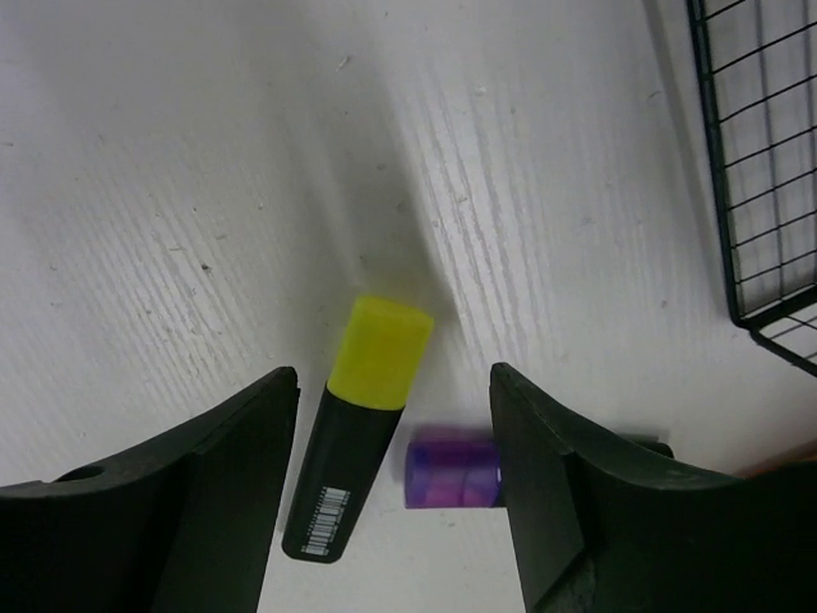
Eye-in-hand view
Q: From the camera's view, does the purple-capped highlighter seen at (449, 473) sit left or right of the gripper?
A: right
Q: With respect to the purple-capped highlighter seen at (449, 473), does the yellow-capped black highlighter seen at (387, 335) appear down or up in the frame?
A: up
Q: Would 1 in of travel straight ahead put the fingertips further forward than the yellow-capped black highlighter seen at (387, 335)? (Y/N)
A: Y
